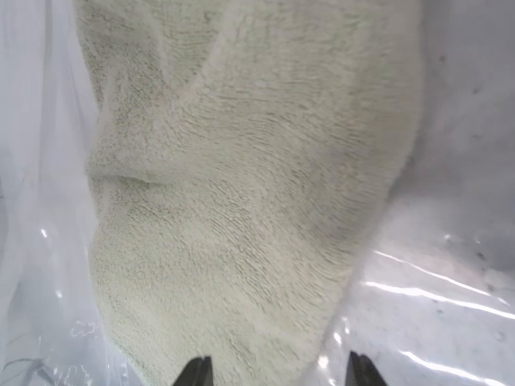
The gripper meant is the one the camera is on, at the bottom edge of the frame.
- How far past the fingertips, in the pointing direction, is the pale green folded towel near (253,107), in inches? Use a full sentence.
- Only counting the approach direction, the pale green folded towel near (253,107) is forward of the fingertip plane by 2.2 in.
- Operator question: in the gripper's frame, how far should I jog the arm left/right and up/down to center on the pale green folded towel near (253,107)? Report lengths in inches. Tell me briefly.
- You'd move 0.4 in left and 2.1 in up.
